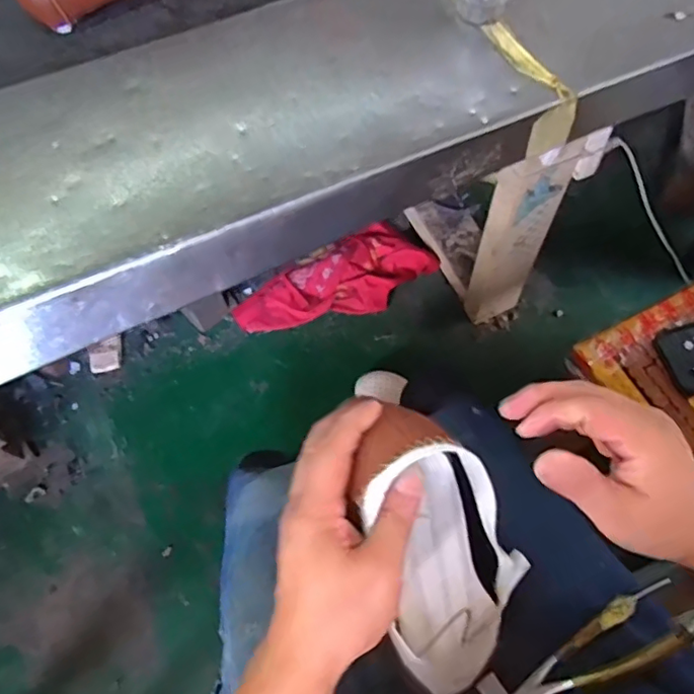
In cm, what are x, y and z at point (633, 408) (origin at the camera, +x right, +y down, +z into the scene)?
(16.1, 3.5, 32.0)

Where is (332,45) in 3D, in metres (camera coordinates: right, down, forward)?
(-0.011, -0.268, 0.542)

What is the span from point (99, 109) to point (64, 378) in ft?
2.609

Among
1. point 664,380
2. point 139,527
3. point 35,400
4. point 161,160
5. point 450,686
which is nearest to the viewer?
point 450,686

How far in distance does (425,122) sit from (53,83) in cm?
32.8

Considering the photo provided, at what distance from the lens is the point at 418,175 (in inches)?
19.40

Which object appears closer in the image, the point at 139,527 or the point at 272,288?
the point at 139,527

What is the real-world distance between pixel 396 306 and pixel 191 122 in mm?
765

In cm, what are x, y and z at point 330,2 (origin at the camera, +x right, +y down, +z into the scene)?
(-1.3, -31.7, 56.5)

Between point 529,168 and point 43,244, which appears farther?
point 529,168

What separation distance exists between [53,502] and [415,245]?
861mm

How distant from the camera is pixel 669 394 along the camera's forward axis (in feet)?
2.058

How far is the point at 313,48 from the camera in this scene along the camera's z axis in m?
0.541

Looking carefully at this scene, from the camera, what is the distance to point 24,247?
1.510 feet

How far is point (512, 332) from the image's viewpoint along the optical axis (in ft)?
4.007

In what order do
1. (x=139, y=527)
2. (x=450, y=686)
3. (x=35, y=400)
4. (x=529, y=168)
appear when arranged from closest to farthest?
(x=450, y=686) < (x=529, y=168) < (x=139, y=527) < (x=35, y=400)

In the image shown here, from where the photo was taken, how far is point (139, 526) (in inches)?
42.02

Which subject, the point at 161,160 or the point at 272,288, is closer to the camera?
the point at 161,160

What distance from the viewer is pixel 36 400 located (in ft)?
3.848

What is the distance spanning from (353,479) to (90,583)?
2.841ft

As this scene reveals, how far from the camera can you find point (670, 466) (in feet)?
1.029

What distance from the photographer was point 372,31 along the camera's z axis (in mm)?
547
